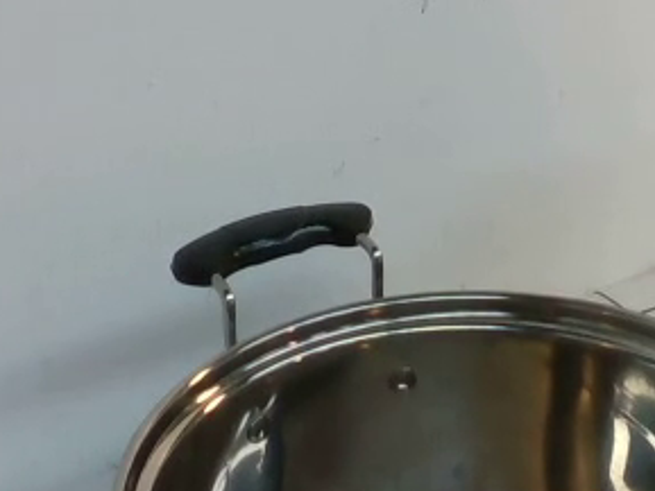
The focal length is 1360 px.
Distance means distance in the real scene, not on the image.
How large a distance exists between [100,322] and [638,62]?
0.32 metres

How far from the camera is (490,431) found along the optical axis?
55.0 centimetres

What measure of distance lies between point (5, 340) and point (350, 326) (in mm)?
179

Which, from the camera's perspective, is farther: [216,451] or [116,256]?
[116,256]

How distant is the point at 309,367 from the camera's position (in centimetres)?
52.3

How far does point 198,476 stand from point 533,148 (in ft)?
1.04

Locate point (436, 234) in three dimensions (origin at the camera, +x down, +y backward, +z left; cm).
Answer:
(-0.6, -72.2, -5.8)

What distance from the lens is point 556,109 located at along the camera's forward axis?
0.73 m

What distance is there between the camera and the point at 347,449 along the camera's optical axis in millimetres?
545

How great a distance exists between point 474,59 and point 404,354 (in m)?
0.21

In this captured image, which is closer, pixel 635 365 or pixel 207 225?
pixel 635 365

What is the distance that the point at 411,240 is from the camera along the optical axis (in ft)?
2.35

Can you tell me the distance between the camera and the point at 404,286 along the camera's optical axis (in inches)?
28.60

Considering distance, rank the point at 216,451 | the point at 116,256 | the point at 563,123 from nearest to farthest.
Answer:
the point at 216,451, the point at 116,256, the point at 563,123

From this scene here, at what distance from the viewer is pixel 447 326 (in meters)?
0.53

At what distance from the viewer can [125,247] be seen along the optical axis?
63.4 cm

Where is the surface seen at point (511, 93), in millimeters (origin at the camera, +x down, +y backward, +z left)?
(-79, -709, -95)

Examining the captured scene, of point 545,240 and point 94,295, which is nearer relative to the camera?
point 94,295

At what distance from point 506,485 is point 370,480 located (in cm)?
5.6

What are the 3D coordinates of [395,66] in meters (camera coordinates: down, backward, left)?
(-0.087, -0.667, -0.033)

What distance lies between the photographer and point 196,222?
0.65 metres

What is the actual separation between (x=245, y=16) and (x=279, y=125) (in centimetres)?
5.7

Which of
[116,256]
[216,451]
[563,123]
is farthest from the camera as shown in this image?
[563,123]
